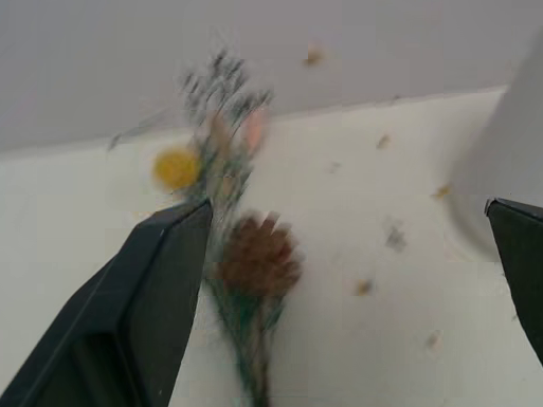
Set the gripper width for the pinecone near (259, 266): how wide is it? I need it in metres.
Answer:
~0.040 m.
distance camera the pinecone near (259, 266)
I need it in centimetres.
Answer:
~20.6 cm.
